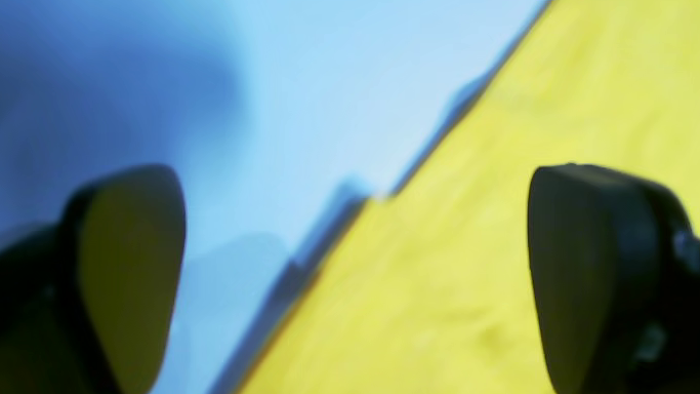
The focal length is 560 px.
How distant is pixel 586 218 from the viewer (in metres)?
0.079

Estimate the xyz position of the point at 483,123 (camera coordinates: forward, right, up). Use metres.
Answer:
(0.218, 0.052, 0.029)

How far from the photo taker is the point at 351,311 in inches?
7.77

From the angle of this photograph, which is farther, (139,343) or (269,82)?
(269,82)

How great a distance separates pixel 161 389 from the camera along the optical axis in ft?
0.598

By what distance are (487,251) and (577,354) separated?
133mm

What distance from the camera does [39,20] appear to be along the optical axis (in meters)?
0.189

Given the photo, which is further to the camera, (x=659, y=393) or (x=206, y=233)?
(x=206, y=233)

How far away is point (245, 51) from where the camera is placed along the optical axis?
203 millimetres

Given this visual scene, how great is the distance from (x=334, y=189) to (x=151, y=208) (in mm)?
113

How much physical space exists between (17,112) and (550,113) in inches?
7.61

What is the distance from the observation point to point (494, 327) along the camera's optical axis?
208mm

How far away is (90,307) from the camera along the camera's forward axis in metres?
0.074

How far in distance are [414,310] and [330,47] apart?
102 mm

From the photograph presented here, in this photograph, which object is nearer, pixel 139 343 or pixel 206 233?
pixel 139 343

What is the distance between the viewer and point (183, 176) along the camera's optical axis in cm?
19.3

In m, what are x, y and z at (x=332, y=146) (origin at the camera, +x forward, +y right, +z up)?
(0.206, -0.006, 0.019)

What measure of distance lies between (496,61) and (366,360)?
12.7cm

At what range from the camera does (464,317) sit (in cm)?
20.6

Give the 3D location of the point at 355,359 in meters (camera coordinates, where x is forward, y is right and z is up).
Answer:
(0.196, 0.002, -0.058)

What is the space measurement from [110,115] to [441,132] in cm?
11.8
